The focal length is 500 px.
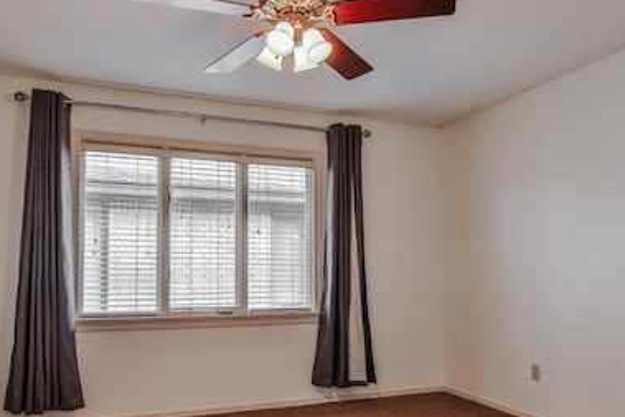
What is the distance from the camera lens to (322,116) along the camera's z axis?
14.4 feet

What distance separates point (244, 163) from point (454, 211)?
6.51 feet

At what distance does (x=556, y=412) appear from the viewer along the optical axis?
3.43m

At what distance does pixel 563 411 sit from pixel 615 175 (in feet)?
5.35

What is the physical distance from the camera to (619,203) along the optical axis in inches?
125

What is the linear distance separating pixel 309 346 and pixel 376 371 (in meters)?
0.70

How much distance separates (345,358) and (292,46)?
265cm

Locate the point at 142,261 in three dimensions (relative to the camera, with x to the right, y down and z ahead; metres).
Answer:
(-1.28, 0.40, 3.68)

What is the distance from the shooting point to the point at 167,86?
375cm

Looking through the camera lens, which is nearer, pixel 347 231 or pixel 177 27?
pixel 177 27

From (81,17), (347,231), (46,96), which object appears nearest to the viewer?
(81,17)

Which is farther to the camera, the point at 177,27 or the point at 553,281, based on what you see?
the point at 553,281

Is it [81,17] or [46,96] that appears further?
[46,96]

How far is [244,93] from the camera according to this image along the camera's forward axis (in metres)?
3.88

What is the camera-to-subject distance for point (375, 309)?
4.37 m

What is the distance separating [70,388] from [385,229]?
282 centimetres

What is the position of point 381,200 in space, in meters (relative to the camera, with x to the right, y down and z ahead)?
(0.62, -0.06, 4.52)

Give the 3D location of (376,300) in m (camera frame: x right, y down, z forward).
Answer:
(0.57, 0.83, 4.38)

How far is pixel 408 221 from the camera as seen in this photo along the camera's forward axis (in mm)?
4610

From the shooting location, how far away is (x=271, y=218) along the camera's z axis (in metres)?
4.12

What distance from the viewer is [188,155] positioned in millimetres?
3891

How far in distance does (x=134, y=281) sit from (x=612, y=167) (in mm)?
3361

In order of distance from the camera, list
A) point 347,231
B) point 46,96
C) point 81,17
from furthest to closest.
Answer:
point 347,231, point 46,96, point 81,17
